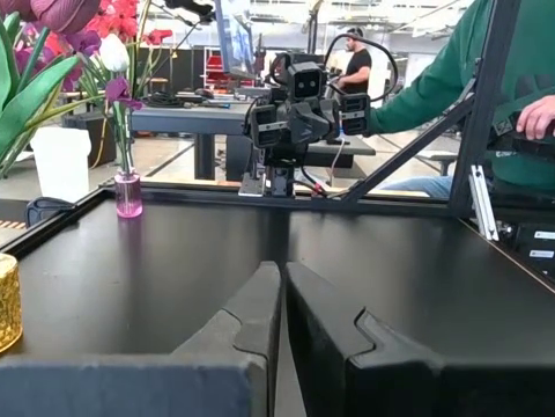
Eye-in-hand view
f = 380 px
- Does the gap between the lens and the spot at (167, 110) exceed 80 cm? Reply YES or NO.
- YES
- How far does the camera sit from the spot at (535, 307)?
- It's about 46.7 cm away.
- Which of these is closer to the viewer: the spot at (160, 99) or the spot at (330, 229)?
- Should be the spot at (330, 229).
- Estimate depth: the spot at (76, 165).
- Its depth is about 316.0 cm.
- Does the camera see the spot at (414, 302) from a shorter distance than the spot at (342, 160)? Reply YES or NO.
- YES
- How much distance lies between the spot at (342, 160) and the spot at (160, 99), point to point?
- Roughly 66.2 cm in a straight line.
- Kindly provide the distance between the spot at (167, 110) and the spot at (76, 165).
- 244.7 cm or so.
